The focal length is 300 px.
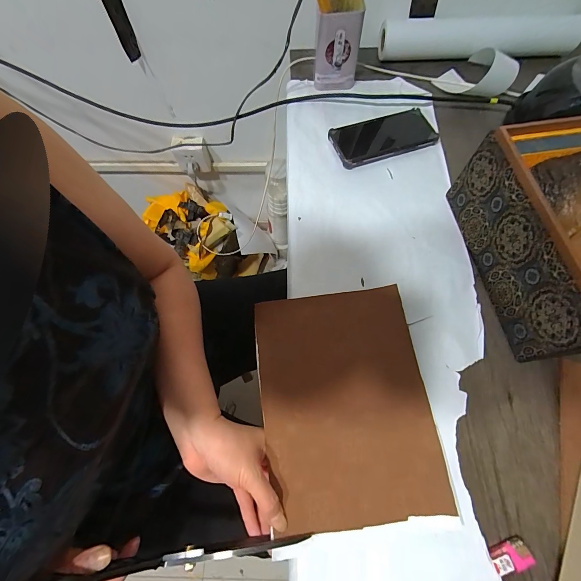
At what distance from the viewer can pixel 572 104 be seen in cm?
41.8

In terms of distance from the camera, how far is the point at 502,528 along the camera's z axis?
0.299 m

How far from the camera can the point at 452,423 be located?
0.336m

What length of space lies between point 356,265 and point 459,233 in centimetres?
15.8

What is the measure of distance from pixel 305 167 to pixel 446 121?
0.949 feet

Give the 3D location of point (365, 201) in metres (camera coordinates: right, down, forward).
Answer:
(0.112, -0.133, 0.445)

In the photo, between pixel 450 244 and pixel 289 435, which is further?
pixel 450 244

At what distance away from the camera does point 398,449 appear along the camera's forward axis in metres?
0.325

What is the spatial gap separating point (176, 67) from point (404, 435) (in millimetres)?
821

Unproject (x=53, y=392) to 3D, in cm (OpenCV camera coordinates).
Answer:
(-17.4, 7.5, 21.8)

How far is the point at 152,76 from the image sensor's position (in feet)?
2.193

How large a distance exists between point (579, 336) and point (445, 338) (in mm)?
121

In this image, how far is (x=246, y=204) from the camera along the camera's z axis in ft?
3.467

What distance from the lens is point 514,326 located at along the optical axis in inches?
13.93

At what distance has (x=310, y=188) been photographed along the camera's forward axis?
465 millimetres

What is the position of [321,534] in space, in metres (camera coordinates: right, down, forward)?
(0.031, 0.244, 0.297)

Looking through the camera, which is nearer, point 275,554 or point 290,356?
point 275,554

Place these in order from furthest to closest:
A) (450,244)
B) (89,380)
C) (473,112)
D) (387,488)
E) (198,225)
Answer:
(198,225) → (473,112) → (450,244) → (387,488) → (89,380)

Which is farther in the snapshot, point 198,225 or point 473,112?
point 198,225

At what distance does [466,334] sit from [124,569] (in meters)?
0.429

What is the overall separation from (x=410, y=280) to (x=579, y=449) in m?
0.250

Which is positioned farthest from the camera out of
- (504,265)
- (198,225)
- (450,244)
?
(198,225)

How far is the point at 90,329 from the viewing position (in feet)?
0.761
